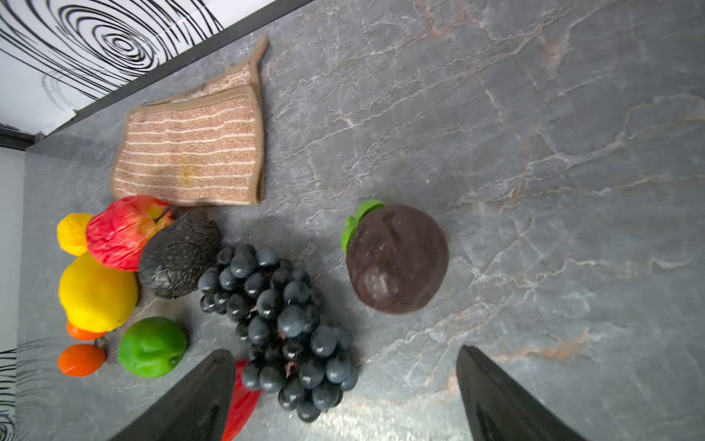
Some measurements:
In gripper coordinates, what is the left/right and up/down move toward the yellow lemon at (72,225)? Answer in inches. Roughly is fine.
13 in left, 2 in down
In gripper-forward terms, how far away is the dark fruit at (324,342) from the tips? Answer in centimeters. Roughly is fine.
roughly 5 cm
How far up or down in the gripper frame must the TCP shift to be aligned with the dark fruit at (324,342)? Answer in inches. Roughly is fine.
2 in down
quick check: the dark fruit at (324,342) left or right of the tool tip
left
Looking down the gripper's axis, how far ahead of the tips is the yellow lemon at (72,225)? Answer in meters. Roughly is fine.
roughly 0.20 m
